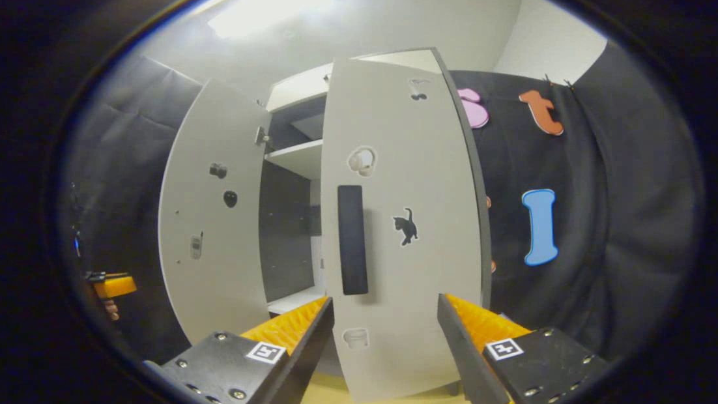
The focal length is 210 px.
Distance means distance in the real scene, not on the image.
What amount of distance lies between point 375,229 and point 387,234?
1.9cm

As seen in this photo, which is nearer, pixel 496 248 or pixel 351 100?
pixel 351 100

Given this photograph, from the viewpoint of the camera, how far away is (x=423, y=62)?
410mm

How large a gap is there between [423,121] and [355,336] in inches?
15.91

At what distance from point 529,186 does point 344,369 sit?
2.628ft

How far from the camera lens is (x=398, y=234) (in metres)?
0.283

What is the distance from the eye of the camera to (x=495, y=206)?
594mm

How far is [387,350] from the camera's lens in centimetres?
23.9

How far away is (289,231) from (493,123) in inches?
33.01

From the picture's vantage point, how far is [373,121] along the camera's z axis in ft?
1.014

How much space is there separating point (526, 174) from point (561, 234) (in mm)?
298

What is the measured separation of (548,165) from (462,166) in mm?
573

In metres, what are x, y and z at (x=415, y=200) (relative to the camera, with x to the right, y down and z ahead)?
(0.082, -0.003, 0.298)

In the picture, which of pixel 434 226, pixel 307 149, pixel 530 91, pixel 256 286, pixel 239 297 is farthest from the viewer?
pixel 530 91

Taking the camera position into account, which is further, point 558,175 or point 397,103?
point 558,175

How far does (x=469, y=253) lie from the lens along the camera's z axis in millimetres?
295

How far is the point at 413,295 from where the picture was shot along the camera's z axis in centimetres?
26.7

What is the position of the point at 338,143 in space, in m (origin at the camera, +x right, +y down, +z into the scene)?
(-0.031, -0.096, 0.292)

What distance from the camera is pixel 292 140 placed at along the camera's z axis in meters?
0.646

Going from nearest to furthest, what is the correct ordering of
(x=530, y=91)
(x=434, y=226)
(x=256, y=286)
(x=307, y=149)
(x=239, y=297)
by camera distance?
(x=434, y=226) → (x=239, y=297) → (x=256, y=286) → (x=307, y=149) → (x=530, y=91)

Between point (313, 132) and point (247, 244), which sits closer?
point (247, 244)

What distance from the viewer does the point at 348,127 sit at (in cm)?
29.9

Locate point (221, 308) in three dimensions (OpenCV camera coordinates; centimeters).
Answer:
(-28.2, 22.7, 29.3)
